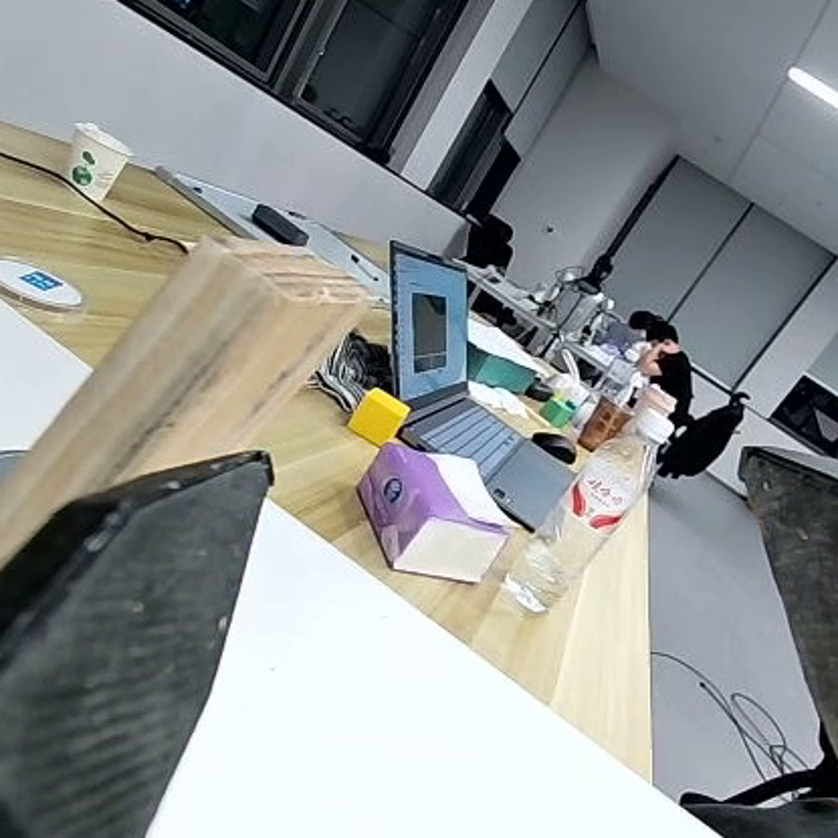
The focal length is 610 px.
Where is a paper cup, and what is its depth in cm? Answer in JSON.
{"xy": [95, 158], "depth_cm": 86.6}
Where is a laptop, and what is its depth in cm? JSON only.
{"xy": [433, 364], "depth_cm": 98.7}
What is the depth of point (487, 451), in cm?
97.0
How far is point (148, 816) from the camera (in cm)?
6.7
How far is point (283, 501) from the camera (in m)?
0.536
